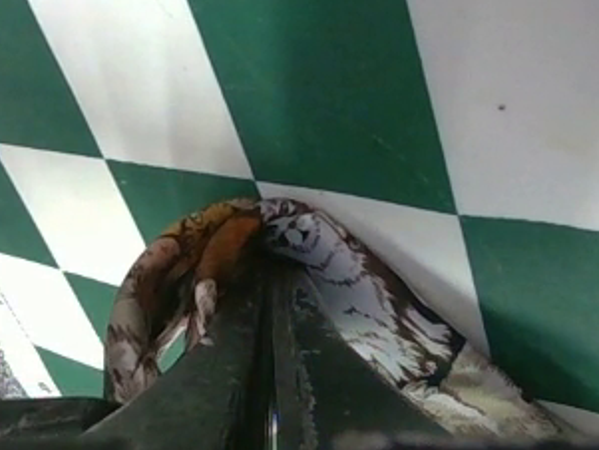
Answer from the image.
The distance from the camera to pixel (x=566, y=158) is 10.6 cm.
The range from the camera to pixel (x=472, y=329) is 13.7 cm.
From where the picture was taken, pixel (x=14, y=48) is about 15.7 cm away.
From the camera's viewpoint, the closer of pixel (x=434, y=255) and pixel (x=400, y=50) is pixel (x=400, y=50).
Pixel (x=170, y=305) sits 13.1 cm from the camera.
